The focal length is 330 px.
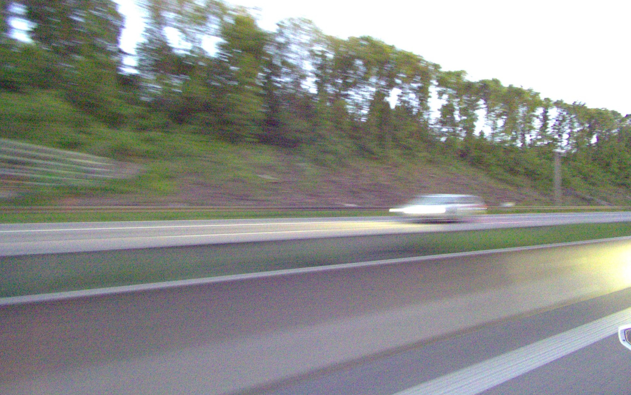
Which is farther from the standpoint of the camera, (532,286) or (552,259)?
(552,259)

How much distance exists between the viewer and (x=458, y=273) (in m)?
3.82

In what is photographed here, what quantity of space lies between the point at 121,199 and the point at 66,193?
3472 millimetres

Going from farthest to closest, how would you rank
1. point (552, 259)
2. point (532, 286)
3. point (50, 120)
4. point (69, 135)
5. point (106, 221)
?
point (50, 120) > point (69, 135) > point (106, 221) > point (552, 259) > point (532, 286)

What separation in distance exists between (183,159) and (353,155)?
31022 millimetres

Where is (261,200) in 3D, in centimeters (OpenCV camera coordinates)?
(-541, 28, 3264)

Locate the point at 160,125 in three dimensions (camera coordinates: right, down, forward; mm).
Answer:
(-19290, -8630, 41048)

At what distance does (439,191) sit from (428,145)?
25.9 m

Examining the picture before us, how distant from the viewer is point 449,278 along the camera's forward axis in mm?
3756

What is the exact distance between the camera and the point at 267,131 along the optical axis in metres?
52.0

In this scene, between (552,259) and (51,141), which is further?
(51,141)

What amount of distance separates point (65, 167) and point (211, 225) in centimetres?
1737

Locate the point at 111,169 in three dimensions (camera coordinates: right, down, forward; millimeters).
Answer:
(-17829, -2348, 28926)

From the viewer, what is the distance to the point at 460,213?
2054 centimetres

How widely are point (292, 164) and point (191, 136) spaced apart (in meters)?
13.4

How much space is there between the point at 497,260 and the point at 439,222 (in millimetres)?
16822

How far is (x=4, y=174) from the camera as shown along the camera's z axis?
2130 centimetres

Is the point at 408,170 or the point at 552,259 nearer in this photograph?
the point at 552,259

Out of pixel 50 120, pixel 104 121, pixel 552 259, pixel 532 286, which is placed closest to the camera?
pixel 532 286

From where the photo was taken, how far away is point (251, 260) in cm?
465

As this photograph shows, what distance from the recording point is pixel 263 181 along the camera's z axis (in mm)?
36814

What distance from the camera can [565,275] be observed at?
5030 mm

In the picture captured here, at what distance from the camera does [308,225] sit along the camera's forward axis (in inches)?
655
